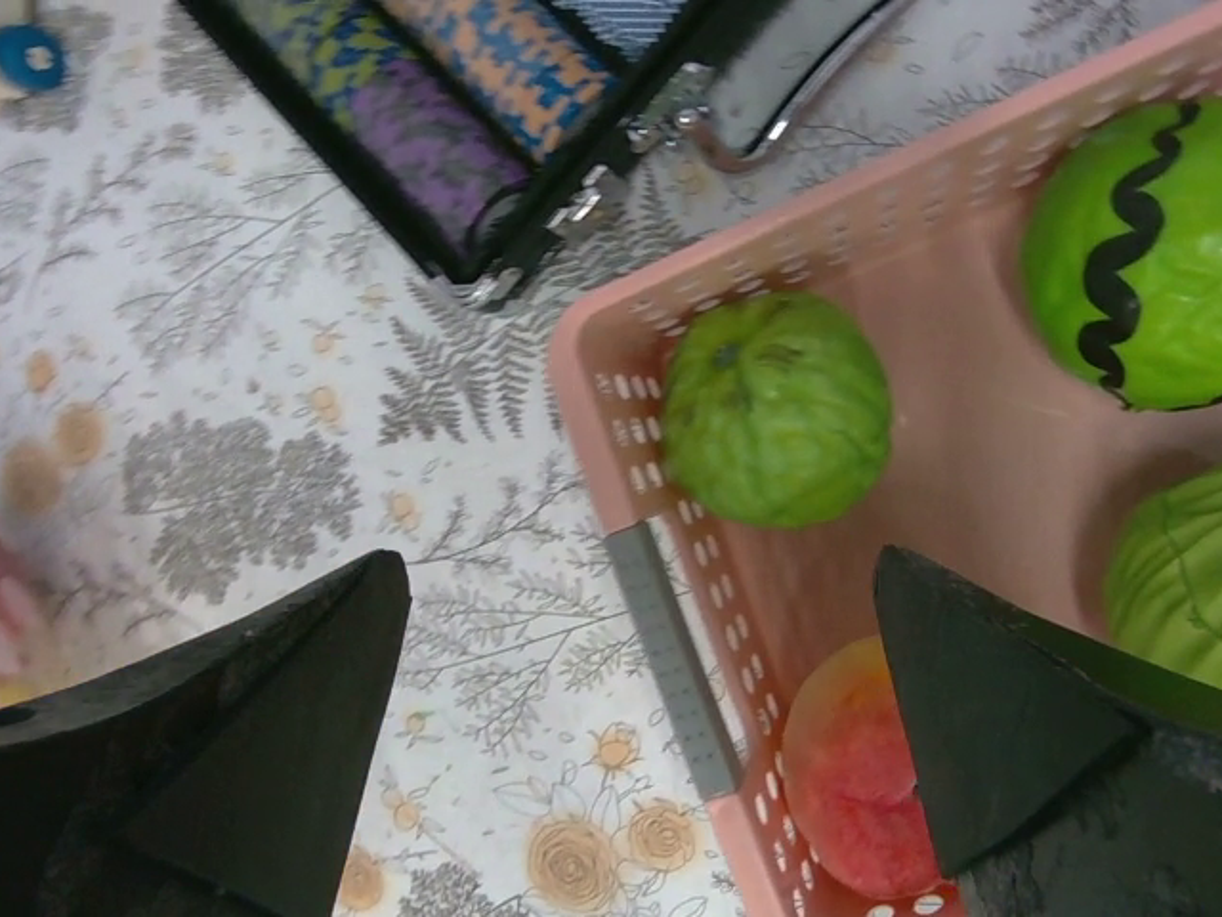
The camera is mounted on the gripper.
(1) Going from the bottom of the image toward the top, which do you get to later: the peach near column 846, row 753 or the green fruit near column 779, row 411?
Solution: the green fruit
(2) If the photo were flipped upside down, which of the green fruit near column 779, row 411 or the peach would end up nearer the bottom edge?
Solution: the green fruit
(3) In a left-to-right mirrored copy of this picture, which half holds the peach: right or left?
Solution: left
